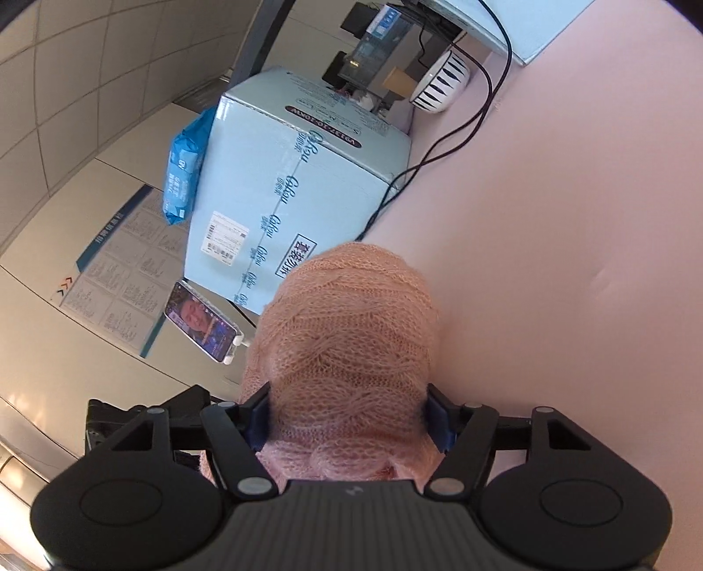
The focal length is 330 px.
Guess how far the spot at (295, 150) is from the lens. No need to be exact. approx. 40 centimetres
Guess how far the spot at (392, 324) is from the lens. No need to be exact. approx. 12 centimetres
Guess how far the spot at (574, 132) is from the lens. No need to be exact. approx. 14 centimetres
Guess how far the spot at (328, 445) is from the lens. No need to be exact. approx. 11 centimetres
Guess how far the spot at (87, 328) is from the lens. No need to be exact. approx. 147 centimetres
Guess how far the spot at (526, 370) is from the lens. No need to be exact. approx. 12 centimetres
